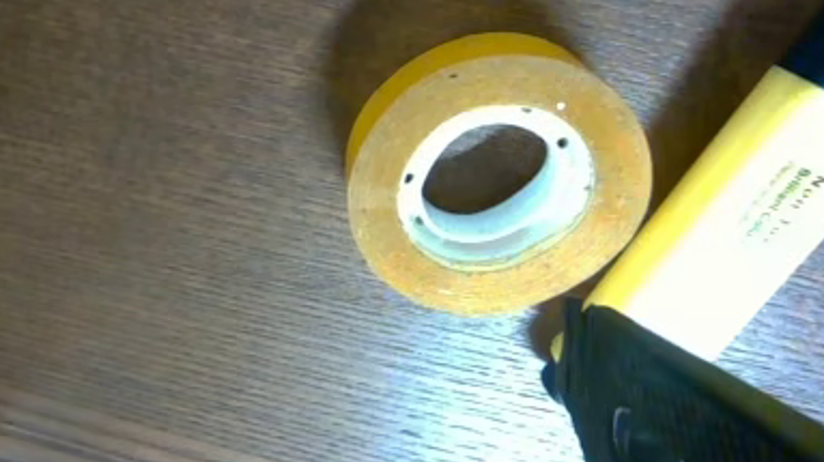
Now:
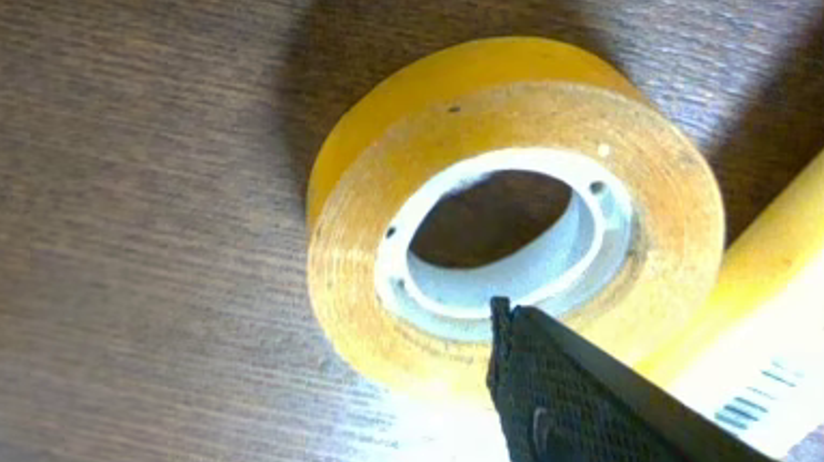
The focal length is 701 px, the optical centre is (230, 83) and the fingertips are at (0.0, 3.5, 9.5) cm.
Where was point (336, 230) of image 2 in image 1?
[369, 172]
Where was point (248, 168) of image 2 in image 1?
[301, 134]
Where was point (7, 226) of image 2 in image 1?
[112, 181]
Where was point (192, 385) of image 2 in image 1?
[251, 317]
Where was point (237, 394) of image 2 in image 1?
[287, 324]
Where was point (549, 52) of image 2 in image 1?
[524, 40]
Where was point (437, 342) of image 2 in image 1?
[444, 259]
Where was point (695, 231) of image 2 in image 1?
[631, 168]
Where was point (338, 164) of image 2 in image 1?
[370, 120]
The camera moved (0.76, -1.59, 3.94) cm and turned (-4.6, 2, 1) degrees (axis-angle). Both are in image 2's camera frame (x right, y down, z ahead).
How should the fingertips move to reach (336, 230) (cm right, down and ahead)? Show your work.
Same point in image 1: (369, 172)
Lens distortion: small
Corrected for the turn = (369, 172) rotated by (4.6, -2, -1) degrees = (344, 113)
Shift in y = 113 - 230 = -117 px
Pixels from centre = 113 - 83 = 30 px
Depth = (focal length * move down - pixels from centre * move ahead) / shift = (701 * (-1.59) - 30 * 3.94) / (-117) = (-1114.59 - 118.2) / (-117) = -1232.79 / (-117) = 10.5 cm
Right of the camera = (x - centre x) * depth / focal length = (336 - 230) * 10.5 / 701 = 1.6 cm
Down from the camera = (y - centre y) * depth / focal length = (230 - 83) * 10.5 / 701 = 2.2 cm
From the fingertips = (right, down, depth) - fingertips = (1.6, 2.2, 10.5) - (0.0, 3.5, 9.5) = (1.6, -1.3, 1.0) cm
Between the fingers? maybe
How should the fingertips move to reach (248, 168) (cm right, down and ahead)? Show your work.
Same point in image 1: (301, 134)
Lens distortion: small
Corrected for the turn = (301, 134) rotated by (4.6, -2, -1) degrees = (277, 77)
Shift in y = 77 - 168 = -91 px
Pixels from centre = 77 - 83 = -6 px
Depth = (focal length * move down - pixels from centre * move ahead) / shift = (701 * (-1.59) - (-6) * 3.94) / (-91) = (-1114.59 - (-23.64)) / (-91) = -1090.95 / (-91) = 12.0 cm
Right of the camera = (x - centre x) * depth / focal length = (248 - 230) * 12.0 / 701 = 0.3 cm
Down from the camera = (y - centre y) * depth / focal length = (168 - 83) * 12.0 / 701 = 1.5 cm
From the fingertips = (right, down, depth) - fingertips = (0.3, 1.5, 12.0) - (0.0, 3.5, 9.5) = (0.3, -2.0, 2.5) cm
Between the fingers? no
